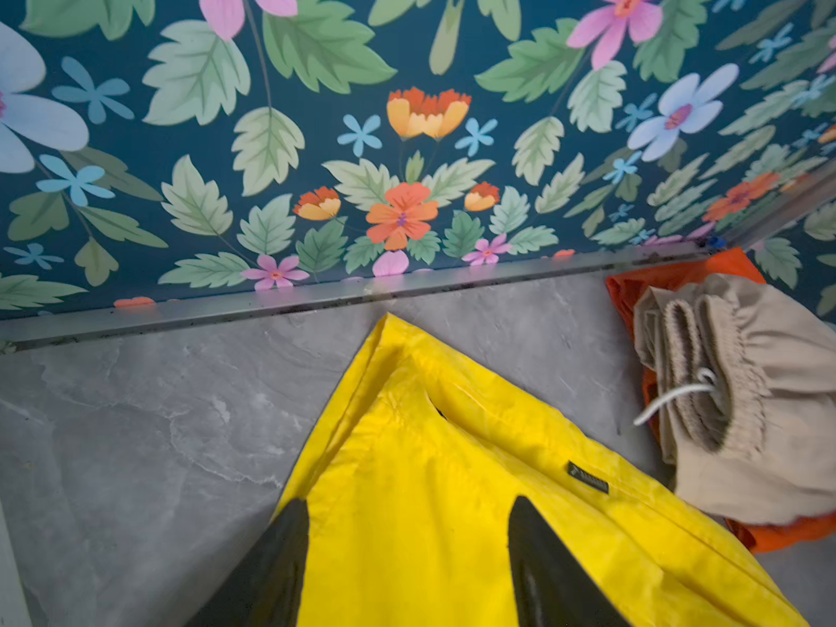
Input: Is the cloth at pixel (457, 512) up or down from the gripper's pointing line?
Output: down
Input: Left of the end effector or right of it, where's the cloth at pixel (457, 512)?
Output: right
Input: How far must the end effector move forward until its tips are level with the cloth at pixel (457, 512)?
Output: ~5.2 in
